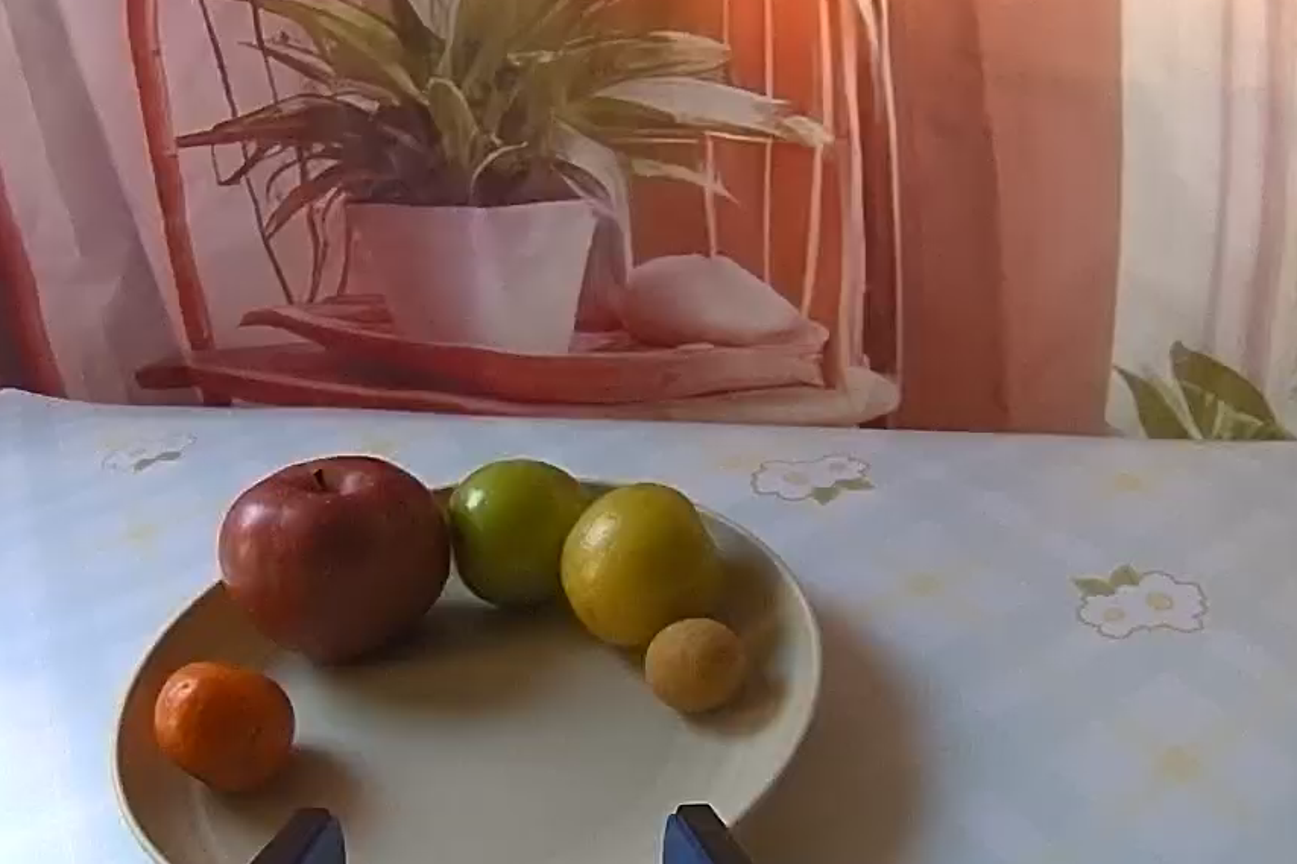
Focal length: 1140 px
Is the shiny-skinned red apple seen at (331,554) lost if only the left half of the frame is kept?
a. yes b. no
b
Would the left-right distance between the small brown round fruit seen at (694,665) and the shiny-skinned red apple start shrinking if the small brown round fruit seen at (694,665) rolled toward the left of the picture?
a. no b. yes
b
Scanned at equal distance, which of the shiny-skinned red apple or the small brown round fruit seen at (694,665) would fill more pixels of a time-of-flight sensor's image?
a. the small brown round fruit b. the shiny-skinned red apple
b
